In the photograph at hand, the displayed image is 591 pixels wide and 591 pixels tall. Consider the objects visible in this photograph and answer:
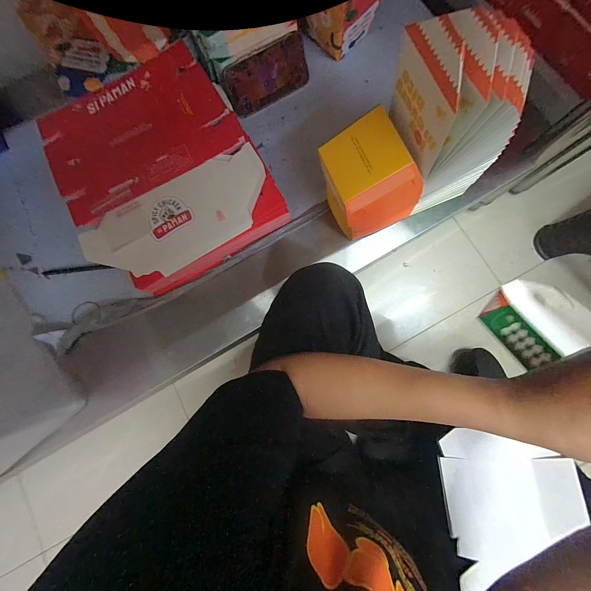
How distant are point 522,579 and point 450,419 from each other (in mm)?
216

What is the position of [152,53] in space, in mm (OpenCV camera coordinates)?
(-243, -413, 423)

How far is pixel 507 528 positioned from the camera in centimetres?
36.5

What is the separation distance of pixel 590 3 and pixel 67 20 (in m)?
0.890

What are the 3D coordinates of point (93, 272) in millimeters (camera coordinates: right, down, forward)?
(-428, -49, 527)

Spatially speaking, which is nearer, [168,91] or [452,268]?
[168,91]

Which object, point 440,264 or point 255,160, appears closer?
point 255,160

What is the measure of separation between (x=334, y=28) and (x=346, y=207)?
379 mm

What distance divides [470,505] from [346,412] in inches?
12.74

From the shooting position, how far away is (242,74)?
43.7cm

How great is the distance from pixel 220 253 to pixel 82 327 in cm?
26.6

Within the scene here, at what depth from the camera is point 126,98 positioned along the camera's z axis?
423 millimetres

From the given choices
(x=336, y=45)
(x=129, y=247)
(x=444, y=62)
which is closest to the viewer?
(x=444, y=62)

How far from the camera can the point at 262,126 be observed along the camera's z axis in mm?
479

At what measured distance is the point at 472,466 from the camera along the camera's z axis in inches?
15.11

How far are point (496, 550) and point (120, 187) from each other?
785 millimetres

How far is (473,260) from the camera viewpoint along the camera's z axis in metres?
0.594

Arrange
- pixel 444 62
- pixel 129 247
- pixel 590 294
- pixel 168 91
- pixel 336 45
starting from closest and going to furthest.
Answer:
pixel 444 62 < pixel 129 247 < pixel 168 91 < pixel 336 45 < pixel 590 294

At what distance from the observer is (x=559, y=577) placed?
0.237m

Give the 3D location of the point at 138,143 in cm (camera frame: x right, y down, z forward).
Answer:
(-26.0, -25.1, 41.1)

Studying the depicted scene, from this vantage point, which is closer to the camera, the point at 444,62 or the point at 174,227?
the point at 444,62

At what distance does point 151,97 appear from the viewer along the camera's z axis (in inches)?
16.58

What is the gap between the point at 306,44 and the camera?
0.494 meters
